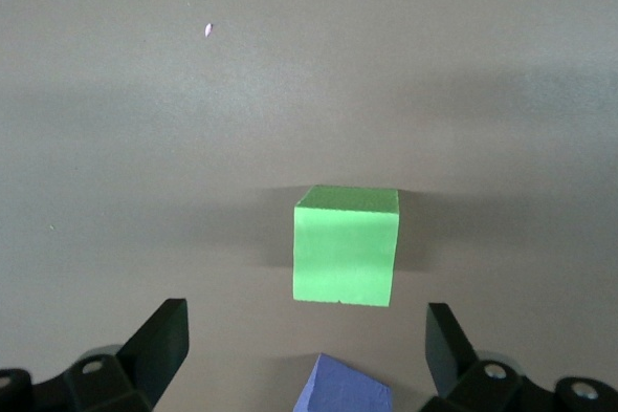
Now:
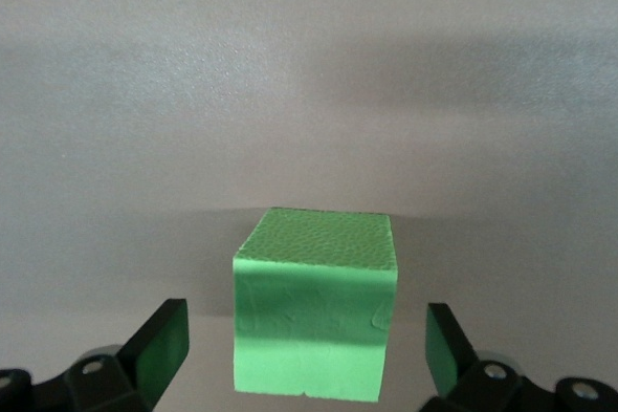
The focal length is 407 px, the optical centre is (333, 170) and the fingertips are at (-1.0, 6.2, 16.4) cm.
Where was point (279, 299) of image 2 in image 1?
[322, 234]
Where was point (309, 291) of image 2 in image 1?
[342, 229]
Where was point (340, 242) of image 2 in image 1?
[363, 201]
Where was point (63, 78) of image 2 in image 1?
[175, 98]
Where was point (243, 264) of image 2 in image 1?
[300, 210]
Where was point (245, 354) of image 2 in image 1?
[300, 273]
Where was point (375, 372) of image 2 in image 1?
[386, 285]
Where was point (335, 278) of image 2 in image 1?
[359, 219]
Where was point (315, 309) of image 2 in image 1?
[346, 241]
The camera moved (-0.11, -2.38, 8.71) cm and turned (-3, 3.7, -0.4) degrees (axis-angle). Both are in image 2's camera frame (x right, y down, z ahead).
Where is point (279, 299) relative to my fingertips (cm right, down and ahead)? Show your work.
In image 1: (322, 234)
Lens distortion: small
Corrected for the turn = (322, 234) rotated by (3, -3.7, 0.4) degrees = (295, 212)
Disparity in y = 212 - 299 = -87 px
Pixels from centre = 212 - 170 = 42 px
Depth = (focal length * move down - pixels from centre * move ahead) / disparity = (407 * (-2.38) - 42 * 8.71) / (-87) = (-968.66 - 365.82) / (-87) = -1334.48 / (-87) = 15.3 cm
Right of the camera = (x - centre x) * depth / focal length = (279 - 333) * 15.3 / 407 = -2.0 cm
Down from the camera = (y - centre y) * depth / focal length = (299 - 170) * 15.3 / 407 = 4.8 cm
From the fingertips = (right, down, depth) - fingertips = (-2.0, 4.8, 15.3) - (-1.0, 6.2, 16.4) = (-1.0, -1.4, -1.1) cm
Between the fingers? maybe
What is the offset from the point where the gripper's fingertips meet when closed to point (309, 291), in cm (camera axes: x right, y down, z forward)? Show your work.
In image 1: (342, 229)
Lens distortion: small
Corrected for the turn = (342, 229) rotated by (3, -3.7, 0.4) degrees = (315, 207)
Disparity in y = 207 - 291 = -84 px
Pixels from centre = 207 - 170 = 37 px
Depth = (focal length * move down - pixels from centre * move ahead) / disparity = (407 * (-2.38) - 37 * 8.71) / (-84) = (-968.66 - 322.27) / (-84) = -1290.93 / (-84) = 15.4 cm
Right of the camera = (x - centre x) * depth / focal length = (309 - 333) * 15.4 / 407 = -0.9 cm
Down from the camera = (y - centre y) * depth / focal length = (291 - 170) * 15.4 / 407 = 4.6 cm
From the fingertips = (right, down, depth) - fingertips = (-0.9, 4.6, 15.4) - (-1.0, 6.2, 16.4) = (0.1, -1.6, -1.0) cm
Between the fingers? maybe
